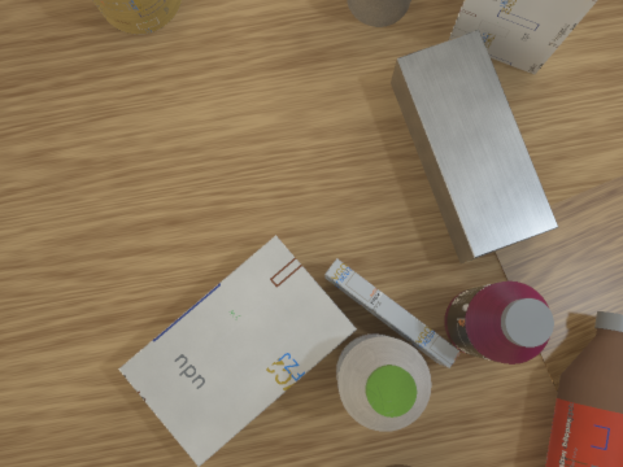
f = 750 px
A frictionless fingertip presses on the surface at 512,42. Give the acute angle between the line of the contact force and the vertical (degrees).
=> 90
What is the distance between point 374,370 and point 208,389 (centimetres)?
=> 15.7
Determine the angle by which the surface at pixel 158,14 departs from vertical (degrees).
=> 0
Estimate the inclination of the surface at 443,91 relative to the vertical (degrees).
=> 90
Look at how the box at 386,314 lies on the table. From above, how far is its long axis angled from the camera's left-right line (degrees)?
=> 37
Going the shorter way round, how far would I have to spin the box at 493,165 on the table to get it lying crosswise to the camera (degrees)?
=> 70
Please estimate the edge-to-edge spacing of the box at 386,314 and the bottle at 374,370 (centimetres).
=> 0.6
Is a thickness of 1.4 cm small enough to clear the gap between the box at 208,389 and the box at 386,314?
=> no
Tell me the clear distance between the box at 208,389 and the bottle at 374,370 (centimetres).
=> 0.6
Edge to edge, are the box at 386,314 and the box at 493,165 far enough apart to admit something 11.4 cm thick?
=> no
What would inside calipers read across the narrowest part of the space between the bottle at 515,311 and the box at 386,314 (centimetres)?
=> 0.5
